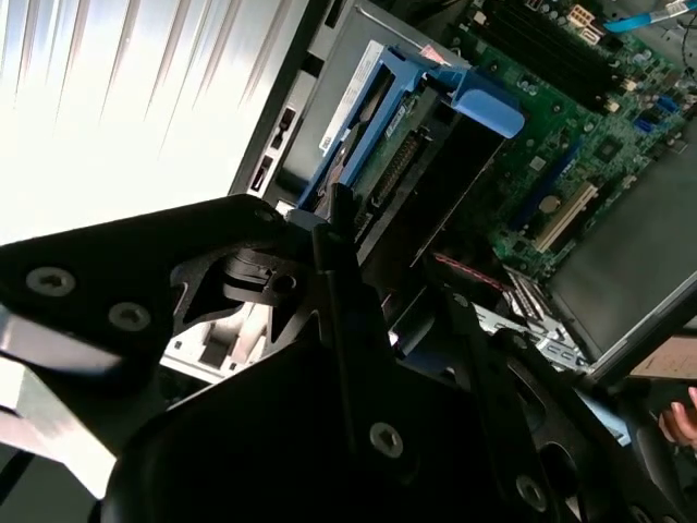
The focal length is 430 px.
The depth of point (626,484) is 9 cm.
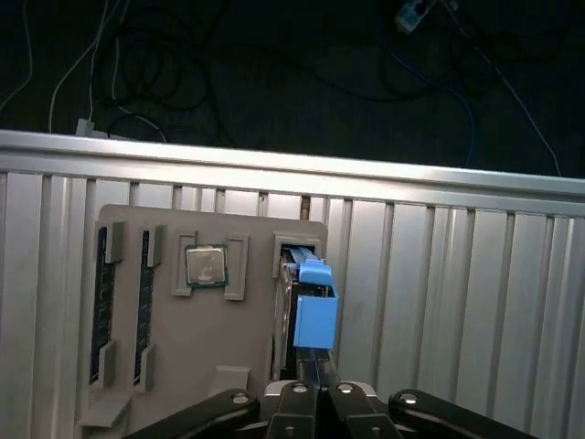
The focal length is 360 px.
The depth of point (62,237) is 33 cm.
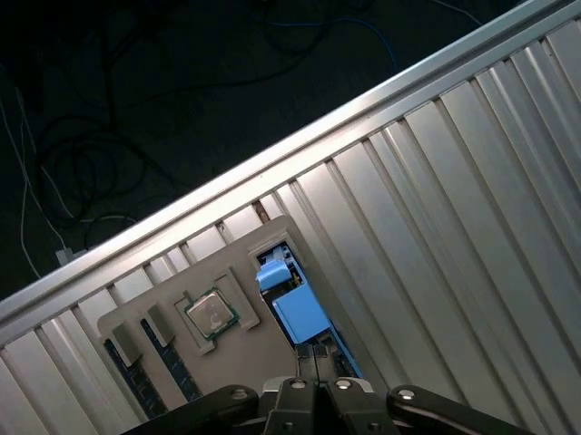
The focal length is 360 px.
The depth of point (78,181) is 114 cm.
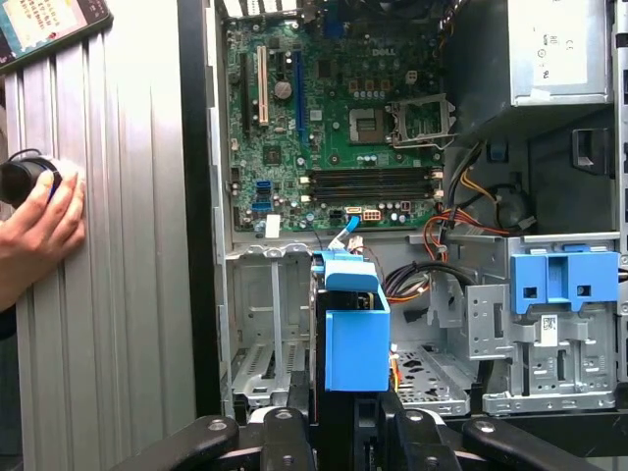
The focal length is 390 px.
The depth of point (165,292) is 47 cm.
